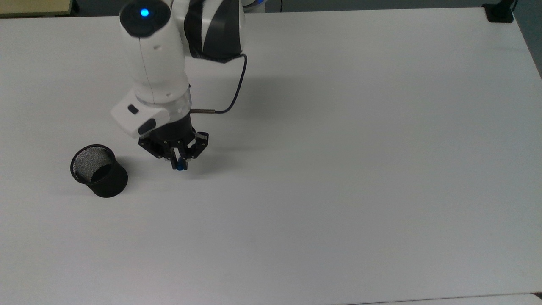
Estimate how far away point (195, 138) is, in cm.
72.6
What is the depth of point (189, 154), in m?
0.761
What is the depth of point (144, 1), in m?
0.527
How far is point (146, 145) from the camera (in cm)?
72.4
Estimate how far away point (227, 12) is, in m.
0.586
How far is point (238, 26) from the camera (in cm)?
59.6
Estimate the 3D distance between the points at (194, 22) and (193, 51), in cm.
4.7
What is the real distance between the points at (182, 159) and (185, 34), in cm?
26.7
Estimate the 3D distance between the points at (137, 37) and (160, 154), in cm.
29.2
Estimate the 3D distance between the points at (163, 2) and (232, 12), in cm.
11.0
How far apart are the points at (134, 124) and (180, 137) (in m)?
0.103
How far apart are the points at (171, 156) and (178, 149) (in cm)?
3.5
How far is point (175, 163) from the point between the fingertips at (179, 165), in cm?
1.3
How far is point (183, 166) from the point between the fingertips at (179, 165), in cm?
2.0
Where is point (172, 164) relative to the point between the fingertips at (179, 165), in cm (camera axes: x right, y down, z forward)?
-0.9, -0.4, -2.4
